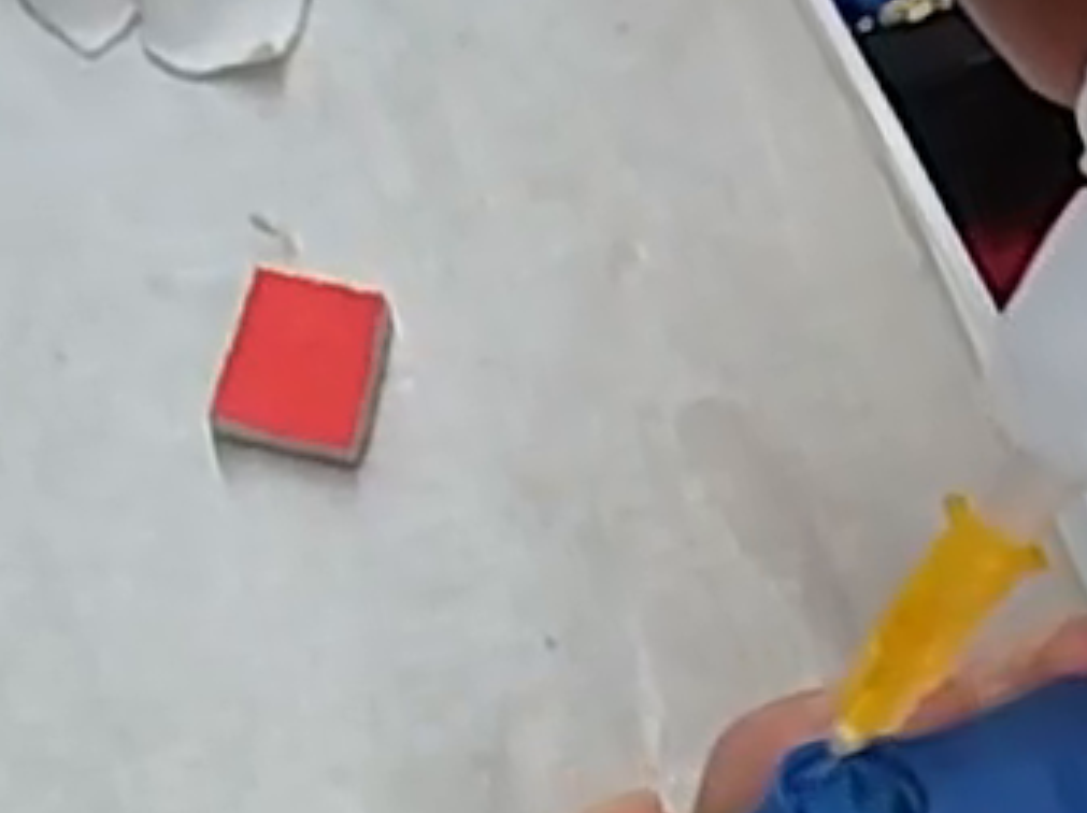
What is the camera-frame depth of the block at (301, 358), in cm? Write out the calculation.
Opposite edges: (324, 279), (281, 458)
True size across the line of sight ≈ 2.2 cm
Size in pixels = √((324 - 281)² + (458 - 279)²) = 184 px
Focal length ≈ 2060 px
Distance = focal length × true size / size in pixels = 2060 × 2.2 / 184 = 24.6 cm
